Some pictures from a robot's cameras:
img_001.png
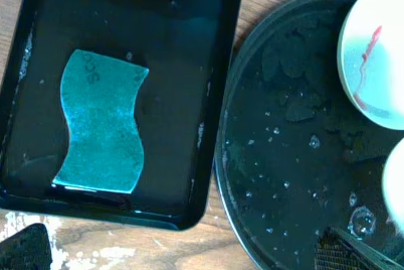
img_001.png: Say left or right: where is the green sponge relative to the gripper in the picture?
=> Left.
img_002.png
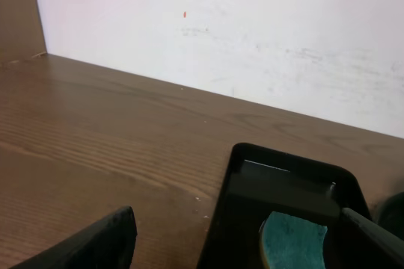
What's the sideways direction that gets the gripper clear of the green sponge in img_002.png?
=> Left.
